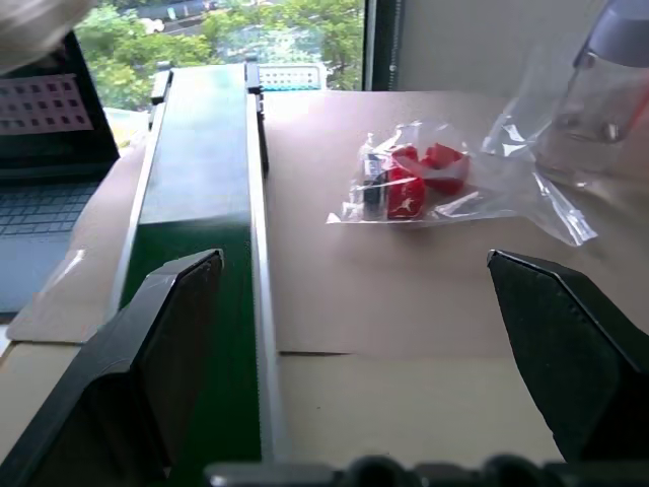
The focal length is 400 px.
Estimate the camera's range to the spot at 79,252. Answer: 34.3 cm or so.
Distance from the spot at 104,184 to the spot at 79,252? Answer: Just about 9.6 cm.
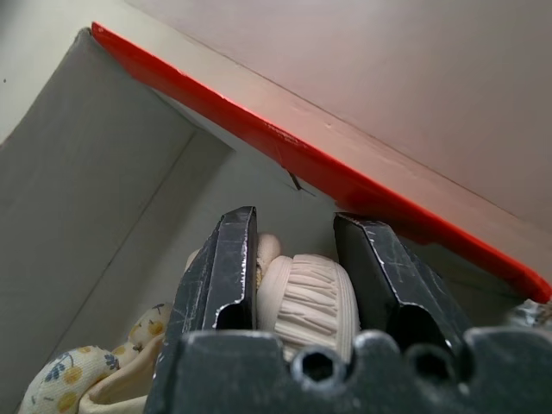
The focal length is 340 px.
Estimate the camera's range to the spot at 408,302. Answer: 6.0 cm or so.
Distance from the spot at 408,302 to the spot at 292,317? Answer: Just about 2.2 cm.
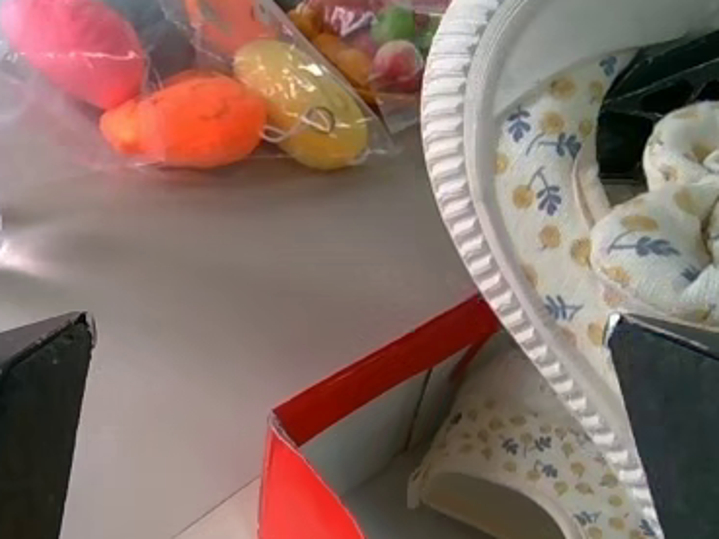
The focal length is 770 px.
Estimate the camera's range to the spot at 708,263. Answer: 12.5 cm or so.
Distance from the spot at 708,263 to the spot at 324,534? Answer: Just about 13.6 cm.
